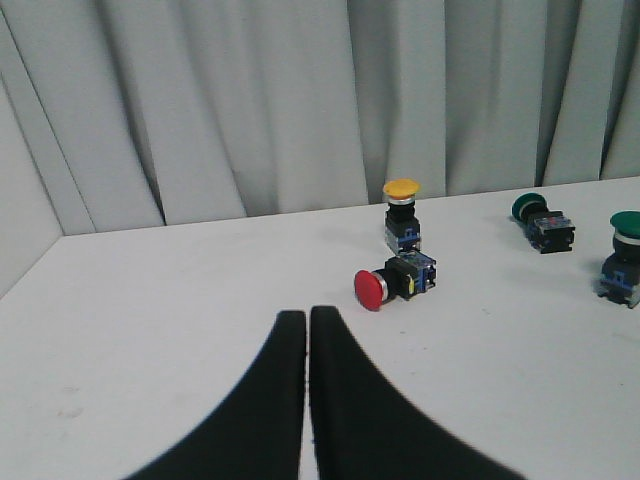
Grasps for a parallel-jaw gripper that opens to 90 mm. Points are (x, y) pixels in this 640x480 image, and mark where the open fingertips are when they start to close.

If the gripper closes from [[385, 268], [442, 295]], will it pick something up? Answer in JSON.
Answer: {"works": true}

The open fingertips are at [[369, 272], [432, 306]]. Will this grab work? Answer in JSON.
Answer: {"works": true}

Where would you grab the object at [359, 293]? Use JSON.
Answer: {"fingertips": [[352, 291], [388, 312]]}

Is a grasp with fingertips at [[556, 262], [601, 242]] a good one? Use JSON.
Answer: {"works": false, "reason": "slips"}

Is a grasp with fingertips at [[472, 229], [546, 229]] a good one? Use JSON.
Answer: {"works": false, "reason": "finger_hits_object"}

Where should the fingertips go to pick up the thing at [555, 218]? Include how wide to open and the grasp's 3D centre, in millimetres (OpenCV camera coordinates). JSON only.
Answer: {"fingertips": [[521, 240], [576, 235]], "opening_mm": 56, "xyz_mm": [245, 22, 529]}

